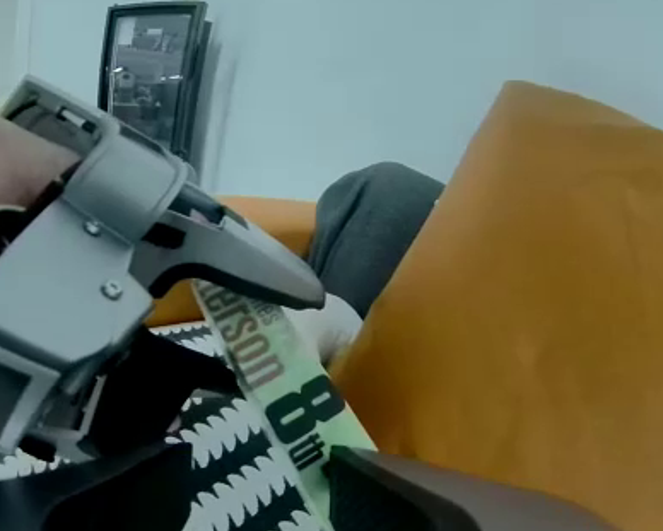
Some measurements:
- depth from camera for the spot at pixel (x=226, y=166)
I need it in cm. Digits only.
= 96.4
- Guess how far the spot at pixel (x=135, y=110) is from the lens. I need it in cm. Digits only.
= 75.7
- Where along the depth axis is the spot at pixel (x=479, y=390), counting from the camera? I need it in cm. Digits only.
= 15.7
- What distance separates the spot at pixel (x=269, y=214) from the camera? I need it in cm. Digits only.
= 39.8
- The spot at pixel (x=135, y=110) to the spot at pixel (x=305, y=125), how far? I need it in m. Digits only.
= 0.679
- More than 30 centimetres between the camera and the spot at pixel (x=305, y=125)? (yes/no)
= Yes.
